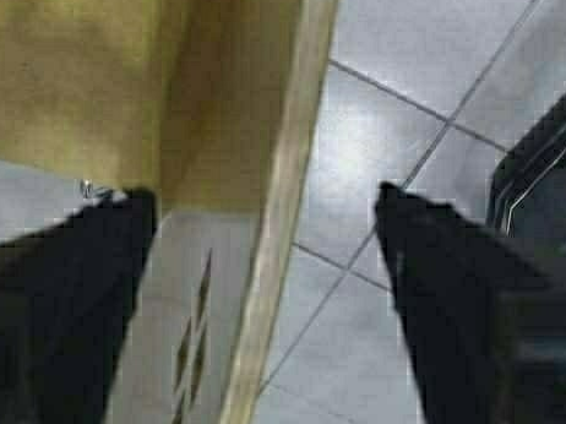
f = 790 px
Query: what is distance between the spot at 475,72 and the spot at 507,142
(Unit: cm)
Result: 10.7 centimeters
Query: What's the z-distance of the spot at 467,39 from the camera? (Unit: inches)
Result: 36.5 inches
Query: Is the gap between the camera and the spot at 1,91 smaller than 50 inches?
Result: yes
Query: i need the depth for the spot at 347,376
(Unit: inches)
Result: 49.1 inches
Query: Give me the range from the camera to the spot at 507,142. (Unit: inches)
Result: 39.3 inches
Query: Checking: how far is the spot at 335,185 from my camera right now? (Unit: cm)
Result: 106.1 centimeters
